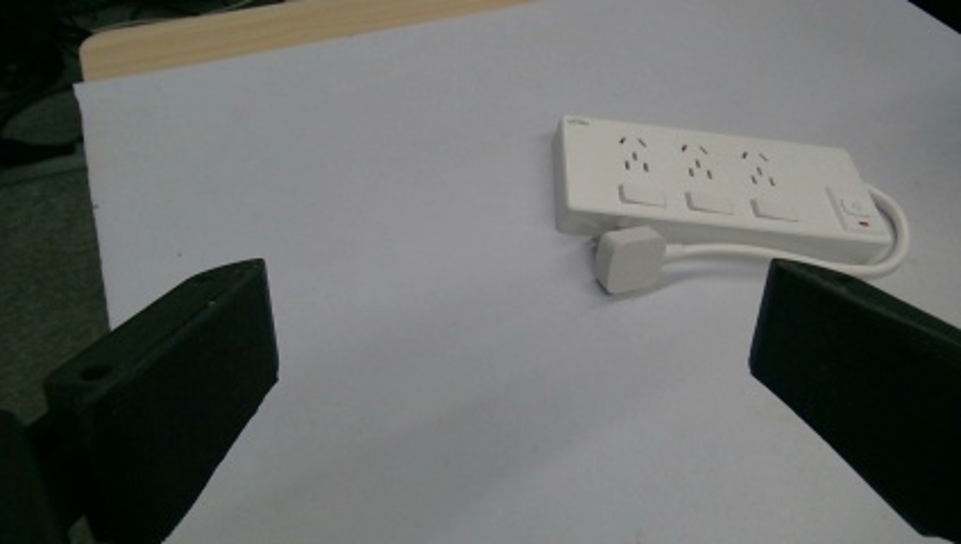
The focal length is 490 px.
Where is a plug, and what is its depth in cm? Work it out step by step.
Pixel: (628, 259)
Opposite edges: (597, 260), (662, 260)
Span in pixels = 662 − 597 = 65 px
True span ≈ 3.8 cm
Distance from the camera = focal length × true span / span in pixels = 490 × 3.8 / 65 = 28.6 cm
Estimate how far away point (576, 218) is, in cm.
30.1
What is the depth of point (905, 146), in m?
0.399
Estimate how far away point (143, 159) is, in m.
0.311
